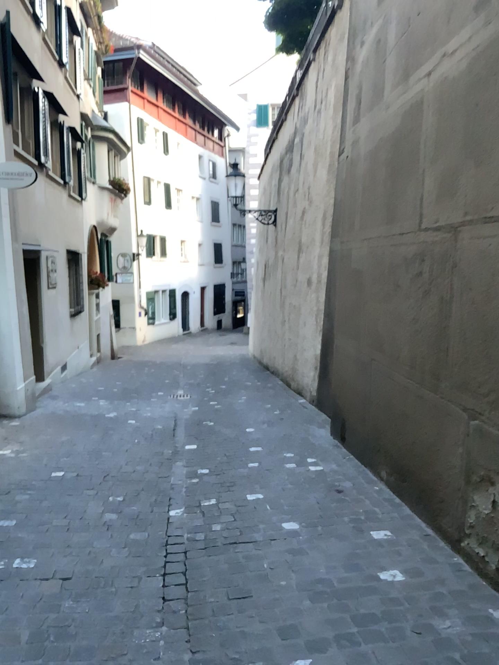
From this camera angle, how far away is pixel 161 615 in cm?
226

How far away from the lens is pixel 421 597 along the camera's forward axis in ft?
7.60

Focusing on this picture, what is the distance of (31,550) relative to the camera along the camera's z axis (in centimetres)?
280

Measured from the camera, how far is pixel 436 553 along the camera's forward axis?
8.91ft

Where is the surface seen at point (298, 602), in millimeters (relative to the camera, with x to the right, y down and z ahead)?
(211, 1162, 2320)

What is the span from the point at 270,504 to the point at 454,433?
50.2 inches

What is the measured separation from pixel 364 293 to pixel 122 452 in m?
2.39

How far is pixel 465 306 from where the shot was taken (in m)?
2.72

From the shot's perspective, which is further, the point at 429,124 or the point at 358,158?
the point at 358,158

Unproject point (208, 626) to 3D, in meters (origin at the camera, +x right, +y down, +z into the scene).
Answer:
(-0.16, 1.18, 2.18)

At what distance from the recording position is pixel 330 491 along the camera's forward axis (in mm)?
3695

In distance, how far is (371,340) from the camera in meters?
4.13

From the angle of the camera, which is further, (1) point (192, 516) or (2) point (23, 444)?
(2) point (23, 444)

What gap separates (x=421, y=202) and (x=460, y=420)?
4.27 feet

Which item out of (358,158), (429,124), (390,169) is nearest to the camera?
(429,124)

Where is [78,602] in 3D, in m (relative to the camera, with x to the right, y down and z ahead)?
(-0.72, 1.17, 2.34)

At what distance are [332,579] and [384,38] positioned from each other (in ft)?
11.9

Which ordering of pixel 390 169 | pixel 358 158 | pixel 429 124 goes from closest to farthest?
pixel 429 124, pixel 390 169, pixel 358 158

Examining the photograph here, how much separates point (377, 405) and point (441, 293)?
1.29 metres

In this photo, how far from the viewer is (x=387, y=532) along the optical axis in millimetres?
2984

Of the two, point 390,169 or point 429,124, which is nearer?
point 429,124

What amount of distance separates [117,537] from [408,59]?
3.36 m

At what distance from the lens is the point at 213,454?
15.3 feet
